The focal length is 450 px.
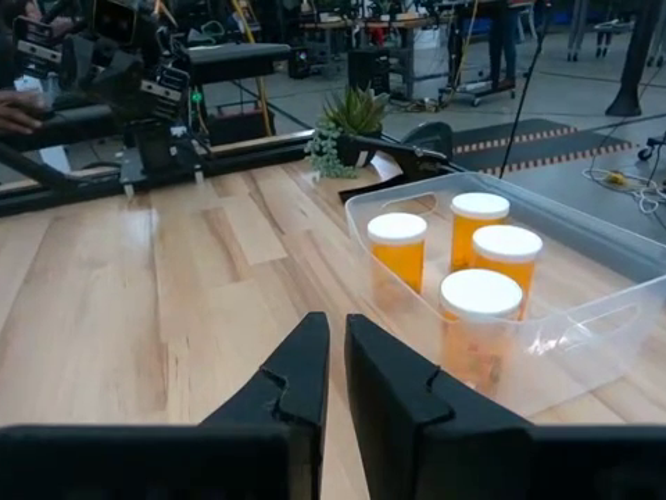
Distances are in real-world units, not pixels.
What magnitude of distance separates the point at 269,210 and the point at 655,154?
333.5 cm

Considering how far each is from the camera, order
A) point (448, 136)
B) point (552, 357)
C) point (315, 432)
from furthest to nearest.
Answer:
point (448, 136) > point (552, 357) > point (315, 432)

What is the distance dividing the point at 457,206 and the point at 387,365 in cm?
33.1

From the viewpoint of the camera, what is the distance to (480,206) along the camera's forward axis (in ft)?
1.255

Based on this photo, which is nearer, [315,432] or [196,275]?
[315,432]

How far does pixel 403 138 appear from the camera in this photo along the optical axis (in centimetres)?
71.2

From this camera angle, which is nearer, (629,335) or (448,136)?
(629,335)

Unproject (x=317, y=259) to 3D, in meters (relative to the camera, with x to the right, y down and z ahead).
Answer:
(-0.018, 0.009, 0.464)

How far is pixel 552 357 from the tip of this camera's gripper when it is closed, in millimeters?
240

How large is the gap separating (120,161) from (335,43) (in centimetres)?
415.5

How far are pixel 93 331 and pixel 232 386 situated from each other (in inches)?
5.98

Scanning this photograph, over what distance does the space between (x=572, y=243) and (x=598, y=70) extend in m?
6.180

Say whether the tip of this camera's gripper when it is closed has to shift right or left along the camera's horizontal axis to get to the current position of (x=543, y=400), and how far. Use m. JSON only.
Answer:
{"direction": "right", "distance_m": 0.130}

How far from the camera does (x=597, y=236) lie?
0.402 meters

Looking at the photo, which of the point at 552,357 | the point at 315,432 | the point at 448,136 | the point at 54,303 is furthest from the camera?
the point at 448,136

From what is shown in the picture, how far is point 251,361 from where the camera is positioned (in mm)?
332

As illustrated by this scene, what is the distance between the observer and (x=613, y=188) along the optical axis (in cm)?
267.5

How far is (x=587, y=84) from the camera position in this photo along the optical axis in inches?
200.03

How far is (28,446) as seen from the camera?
32mm

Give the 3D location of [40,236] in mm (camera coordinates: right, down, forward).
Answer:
(-381, -17, 552)

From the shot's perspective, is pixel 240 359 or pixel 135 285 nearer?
pixel 240 359

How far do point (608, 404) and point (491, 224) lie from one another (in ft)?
0.500

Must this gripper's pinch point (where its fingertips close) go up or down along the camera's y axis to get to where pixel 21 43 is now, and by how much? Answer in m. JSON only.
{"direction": "up", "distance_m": 0.237}

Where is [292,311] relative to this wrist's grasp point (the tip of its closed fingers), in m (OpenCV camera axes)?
(-0.038, 0.034, 0.276)

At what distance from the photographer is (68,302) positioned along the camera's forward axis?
0.415 metres

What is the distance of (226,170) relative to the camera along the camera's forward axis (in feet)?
2.362

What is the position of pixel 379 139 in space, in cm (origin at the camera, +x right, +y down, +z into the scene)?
(6.6, -16.1, 65.8)
